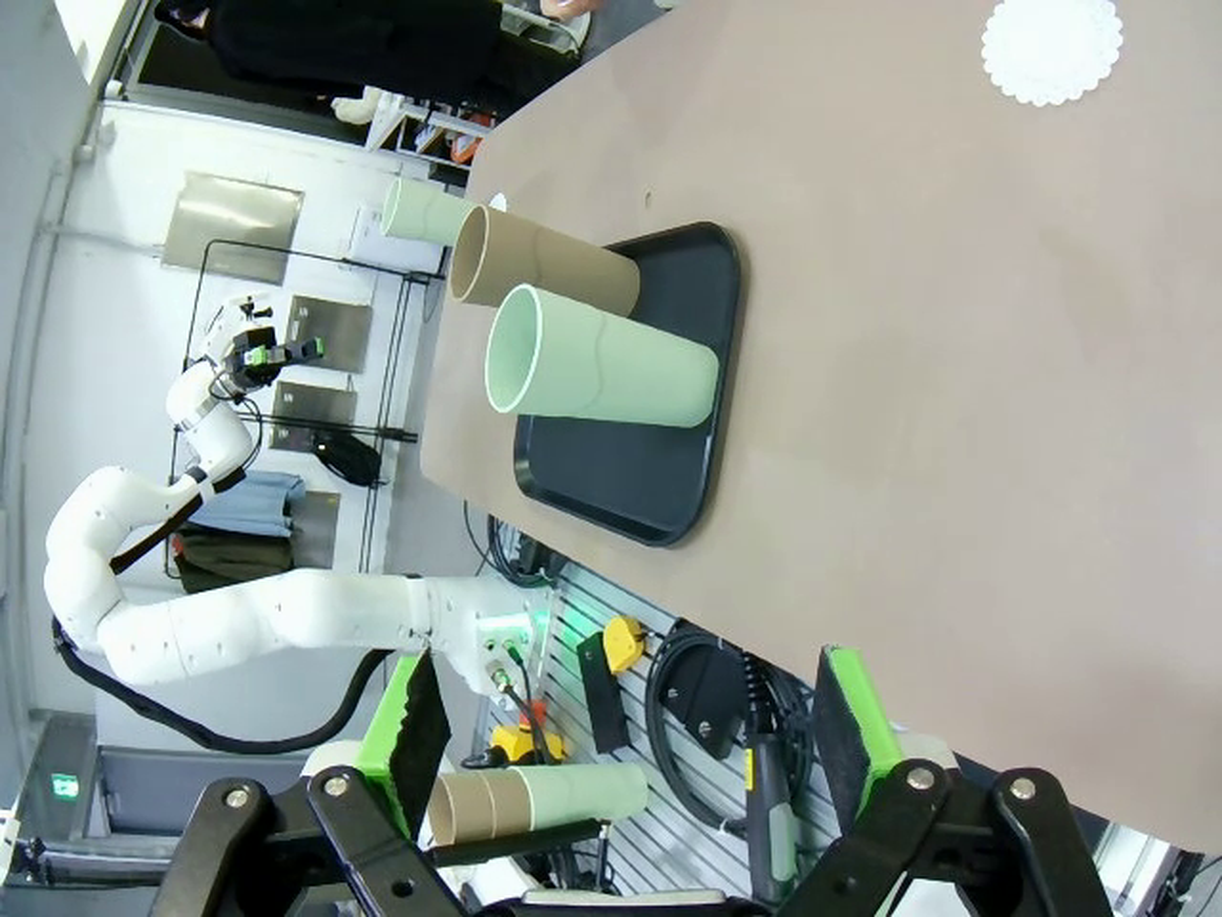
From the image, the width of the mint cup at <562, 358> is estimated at 73mm.
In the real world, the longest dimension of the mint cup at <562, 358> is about 172mm.
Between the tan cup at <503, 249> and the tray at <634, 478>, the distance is 224mm.
